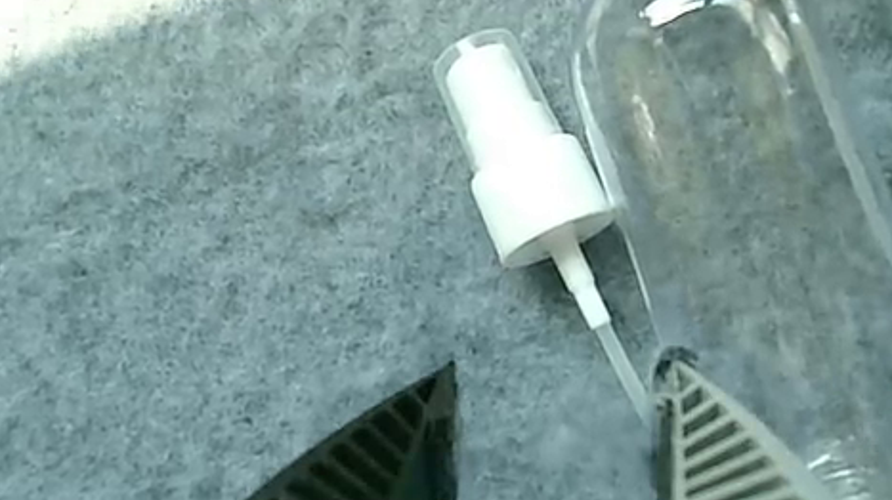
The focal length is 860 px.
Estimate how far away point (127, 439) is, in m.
0.188
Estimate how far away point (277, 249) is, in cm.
18.3
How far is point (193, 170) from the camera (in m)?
0.189
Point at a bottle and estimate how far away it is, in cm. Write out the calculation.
Location: (763, 239)
Edge pixels: (630, 250), (862, 161)
Span in pixels = sqrt((862 - 630)^2 + (250 - 161)^2) = 248 px
Actual span: about 4.4 cm
Distance = focal length * actual span / span in pixels = 860 * 4.4 / 248 = 15.3 cm
